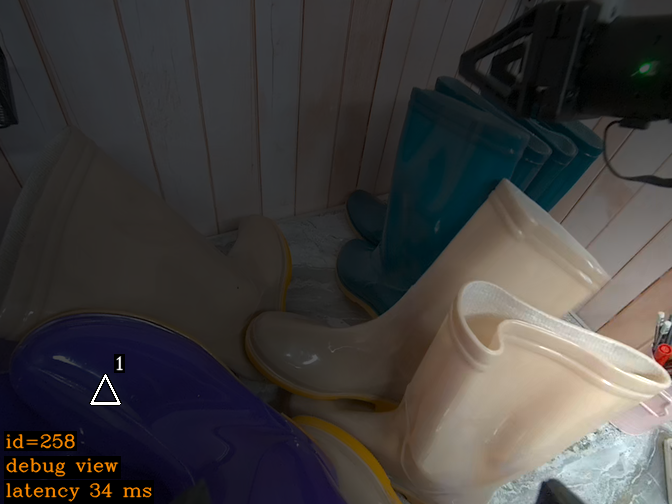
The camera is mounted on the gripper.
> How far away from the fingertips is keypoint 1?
0.20 m
